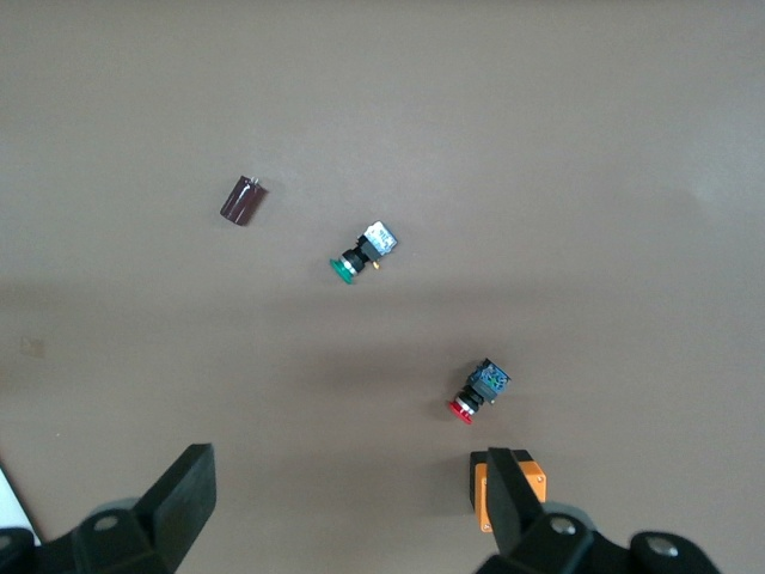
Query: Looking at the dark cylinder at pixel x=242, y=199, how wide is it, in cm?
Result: It's about 3.3 cm across.
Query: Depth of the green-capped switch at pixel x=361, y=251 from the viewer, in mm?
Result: The depth is 536 mm.
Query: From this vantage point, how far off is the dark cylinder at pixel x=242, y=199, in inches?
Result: 20.5 in or so.
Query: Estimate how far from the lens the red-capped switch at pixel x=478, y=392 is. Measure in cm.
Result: 56.1 cm, roughly.
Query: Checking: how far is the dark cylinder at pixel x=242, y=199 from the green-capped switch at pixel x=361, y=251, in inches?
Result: Looks like 5.8 in.
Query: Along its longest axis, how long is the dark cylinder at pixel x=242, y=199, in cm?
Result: 5.6 cm end to end.
